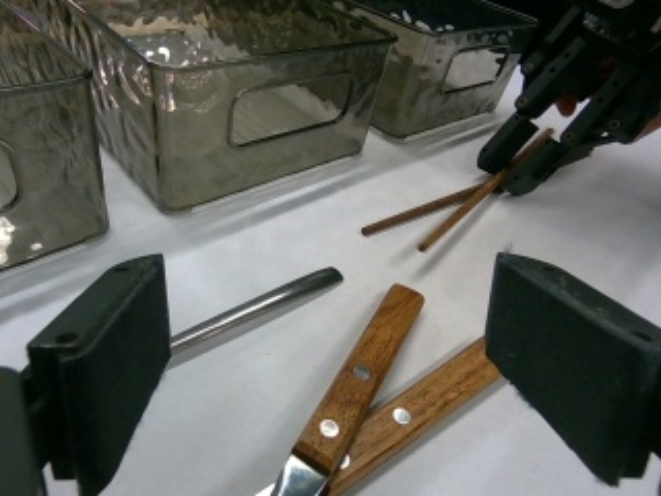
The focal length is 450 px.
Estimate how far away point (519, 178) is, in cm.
28.2
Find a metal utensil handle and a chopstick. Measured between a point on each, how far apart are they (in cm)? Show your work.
Metal utensil handle: pixel (325, 439), depth ≈ 13.2 cm
Chopstick: pixel (494, 180), depth ≈ 29.4 cm
Gap across the image ≈ 15.9 cm
Depth gap = 29.4 - 13.2 = 16.2 cm
Total distance = √(gap across the image² + depth gap²) = √(15.9² + 16.2²) = 22.7 cm
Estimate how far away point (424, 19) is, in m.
0.432
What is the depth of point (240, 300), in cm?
19.5
